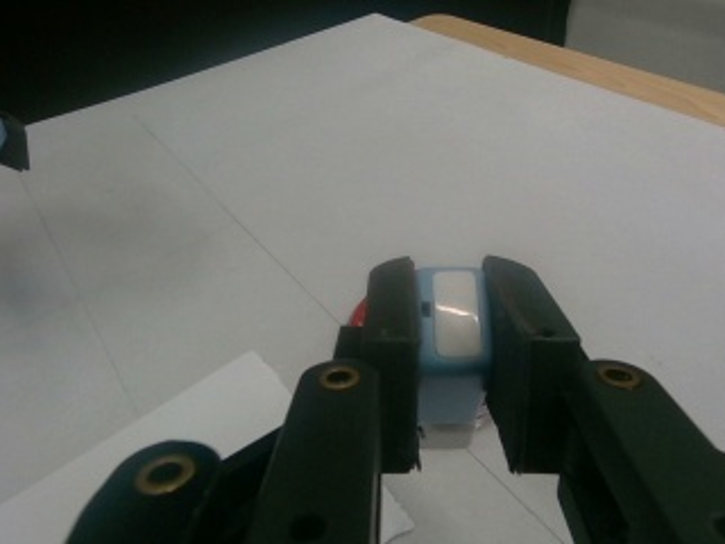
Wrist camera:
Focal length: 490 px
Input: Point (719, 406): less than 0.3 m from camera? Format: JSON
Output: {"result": true}
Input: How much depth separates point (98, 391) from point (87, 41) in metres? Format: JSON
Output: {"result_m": 0.273}
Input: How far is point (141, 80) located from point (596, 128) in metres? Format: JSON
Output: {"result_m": 0.453}
